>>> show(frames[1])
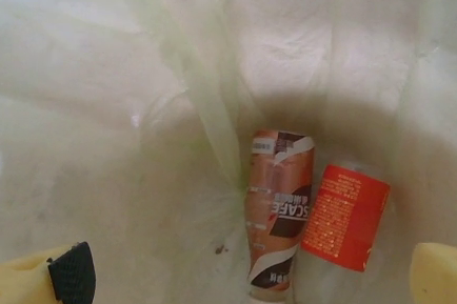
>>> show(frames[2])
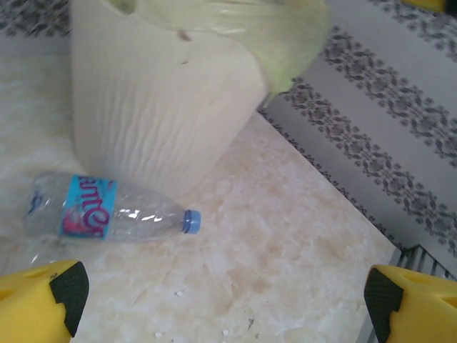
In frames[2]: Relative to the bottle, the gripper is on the right.
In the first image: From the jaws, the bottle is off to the right as seen in the photo.
